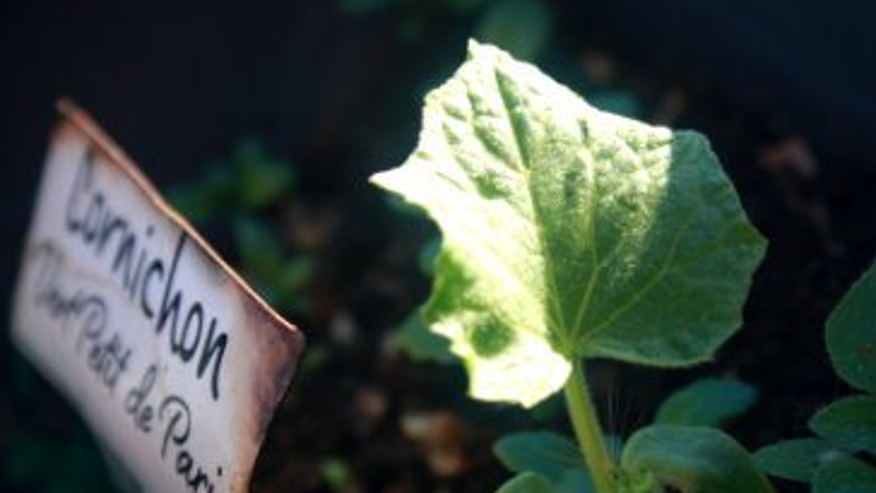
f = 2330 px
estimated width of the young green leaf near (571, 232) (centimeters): 4.6
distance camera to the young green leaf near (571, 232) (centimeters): 29.2
